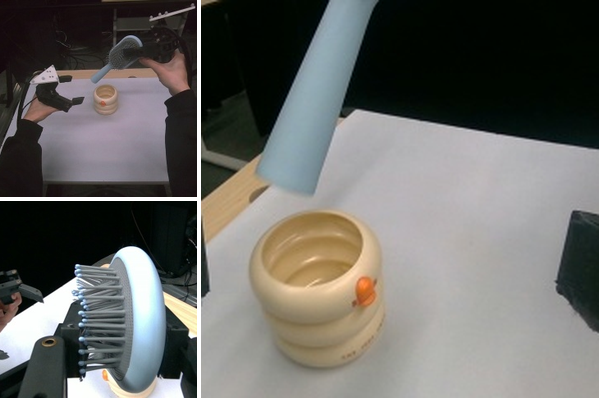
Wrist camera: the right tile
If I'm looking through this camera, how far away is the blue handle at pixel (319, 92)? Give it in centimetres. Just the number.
16.6

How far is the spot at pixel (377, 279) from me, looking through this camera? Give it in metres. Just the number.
0.267

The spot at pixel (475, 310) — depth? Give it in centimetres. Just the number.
34.4

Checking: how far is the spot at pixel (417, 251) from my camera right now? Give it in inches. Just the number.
15.8

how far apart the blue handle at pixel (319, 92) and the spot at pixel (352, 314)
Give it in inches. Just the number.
6.6

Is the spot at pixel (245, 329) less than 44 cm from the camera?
Yes.

